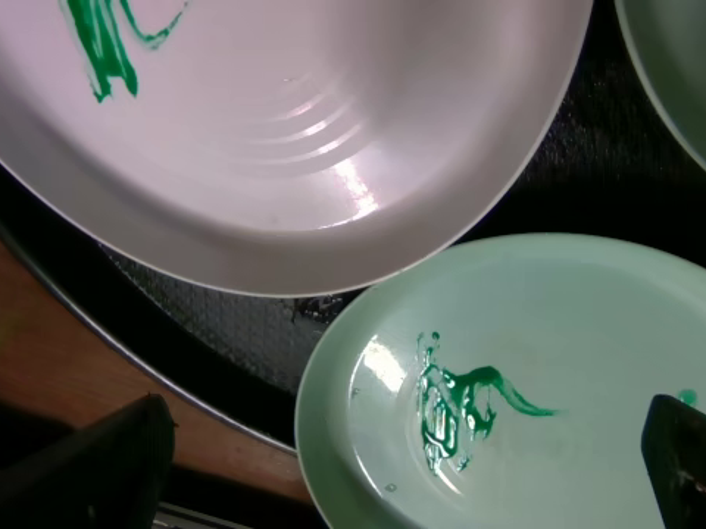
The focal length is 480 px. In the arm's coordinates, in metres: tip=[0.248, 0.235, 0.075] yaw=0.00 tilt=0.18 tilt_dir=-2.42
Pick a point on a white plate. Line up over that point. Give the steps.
White plate: at (324, 132)
Going straight down, the gripper lands at: (429, 265)
Gap right in the image ≈ -0.037 m
Gap up in the image ≈ 0.035 m
Image right, in the arm's axes = (cos(yaw), sin(yaw)) = (cos(0.00), sin(0.00)) = (1.000, 0.000)
Image up, in the arm's axes = (-sin(yaw), cos(yaw)) = (0.000, 1.000)
Move = gap right × image right + gap up × image up = -0.037 × (1.000, 0.000) + 0.035 × (0.000, 1.000) = (-0.037, 0.035) m
New position = tip + move = (0.248, 0.235) + (-0.037, 0.035) = (0.211, 0.270) m
Distance to move = √((-0.037)² + 0.035²) = 0.051 m
Lined up before the move (within 0.02 m)? 0.051 ≥ 0.02, so no
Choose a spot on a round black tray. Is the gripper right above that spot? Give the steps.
Round black tray: at (612, 182)
Going straight down, the gripper lands at: (429, 265)
Gap right in the image ≈ 0.055 m
Gap up in the image ≈ 0.023 m
Image right, in the arm's axes = (cos(yaw), sin(yaw)) = (cos(0.00), sin(0.00)) = (1.000, 0.000)
Image up, in the arm's axes = (-sin(yaw), cos(yaw)) = (0.000, 1.000)
Move = gap right × image right + gap up × image up = 0.055 × (1.000, 0.000) + 0.023 × (0.000, 1.000) = (0.055, 0.023) m
New position = tip + move = (0.248, 0.235) + (0.055, 0.023) = (0.303, 0.258) m
Distance to move = √(0.055² + 0.023²) = 0.060 m
Lined up (within 0.02 m)? 0.060 ≥ 0.02, so no
